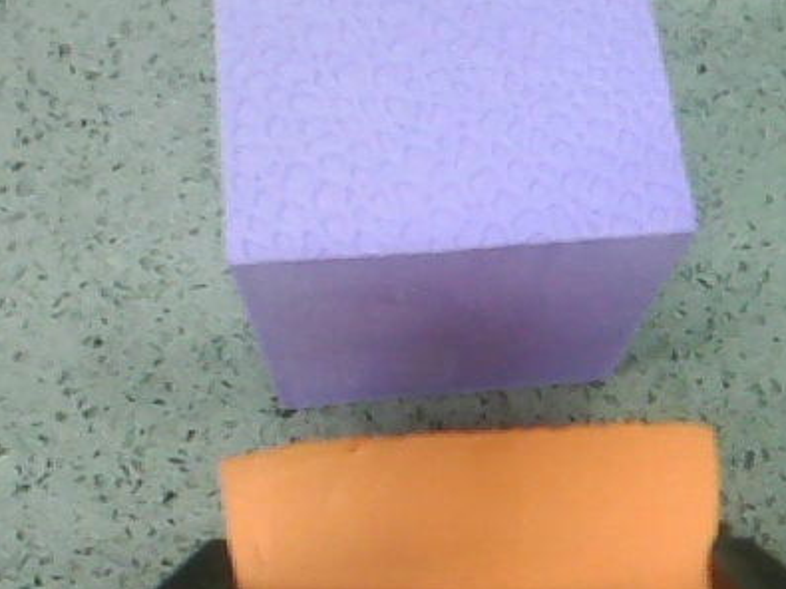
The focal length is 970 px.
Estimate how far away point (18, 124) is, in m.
0.191
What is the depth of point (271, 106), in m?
0.128
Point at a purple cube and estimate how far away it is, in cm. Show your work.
Location: (456, 184)
Edge pixels: (225, 177), (681, 157)
Apparent span = √((681 - 225)² + (177 - 157)²) = 456 px
True span ≈ 5.9 cm
Depth = focal length · true span / apparent span = 970 · 5.9 / 456 = 12.6 cm
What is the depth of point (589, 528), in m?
0.109
